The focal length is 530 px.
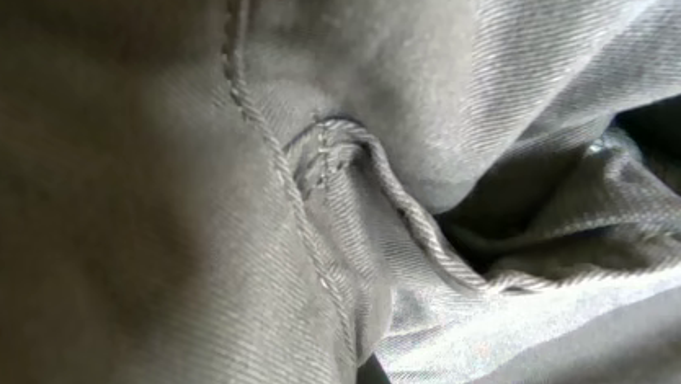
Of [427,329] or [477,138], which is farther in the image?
[427,329]

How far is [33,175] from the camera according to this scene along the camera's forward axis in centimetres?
6.6

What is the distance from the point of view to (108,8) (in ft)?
0.222

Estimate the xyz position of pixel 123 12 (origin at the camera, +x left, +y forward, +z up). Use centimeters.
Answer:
(2.9, 6.8, 2.4)

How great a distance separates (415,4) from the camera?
0.073 meters

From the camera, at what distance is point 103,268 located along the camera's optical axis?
6.5 cm

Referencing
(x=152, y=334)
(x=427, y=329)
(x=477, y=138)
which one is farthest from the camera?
(x=427, y=329)

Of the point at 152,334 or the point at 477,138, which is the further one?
the point at 477,138

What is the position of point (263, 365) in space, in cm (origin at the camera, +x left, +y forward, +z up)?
(1.0, 6.7, -2.2)

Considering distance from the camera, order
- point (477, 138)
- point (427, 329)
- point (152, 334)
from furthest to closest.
point (427, 329)
point (477, 138)
point (152, 334)

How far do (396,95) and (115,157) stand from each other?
0.136ft

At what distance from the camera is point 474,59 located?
0.080 meters

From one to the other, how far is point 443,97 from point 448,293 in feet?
0.132

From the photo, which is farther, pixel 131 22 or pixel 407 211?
pixel 407 211

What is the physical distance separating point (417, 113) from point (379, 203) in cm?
1.8

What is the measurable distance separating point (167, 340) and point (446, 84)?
53 millimetres

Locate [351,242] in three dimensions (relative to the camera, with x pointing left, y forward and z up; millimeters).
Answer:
(-2, 92, -9)

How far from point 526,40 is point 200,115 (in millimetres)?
49

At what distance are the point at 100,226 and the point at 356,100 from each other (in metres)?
0.041

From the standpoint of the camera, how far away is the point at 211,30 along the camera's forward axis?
2.85 inches

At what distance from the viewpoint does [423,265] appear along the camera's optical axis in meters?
0.099

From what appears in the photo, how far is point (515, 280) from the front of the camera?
0.105 metres

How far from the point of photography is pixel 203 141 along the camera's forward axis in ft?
0.236
